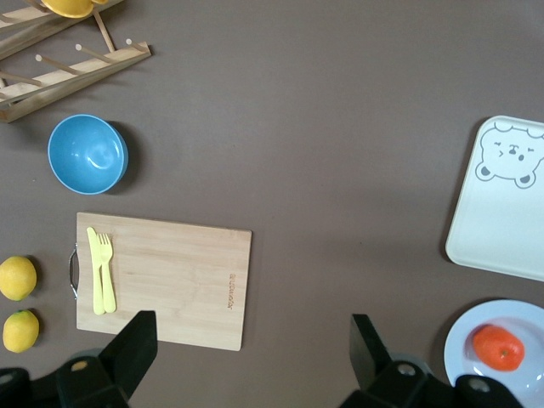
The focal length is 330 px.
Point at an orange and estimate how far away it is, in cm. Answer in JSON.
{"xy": [497, 348], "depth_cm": 58.2}
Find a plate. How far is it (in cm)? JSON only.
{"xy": [522, 318], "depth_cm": 59.4}
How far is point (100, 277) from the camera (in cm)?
62.3
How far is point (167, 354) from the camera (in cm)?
66.0
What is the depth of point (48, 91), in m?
0.571
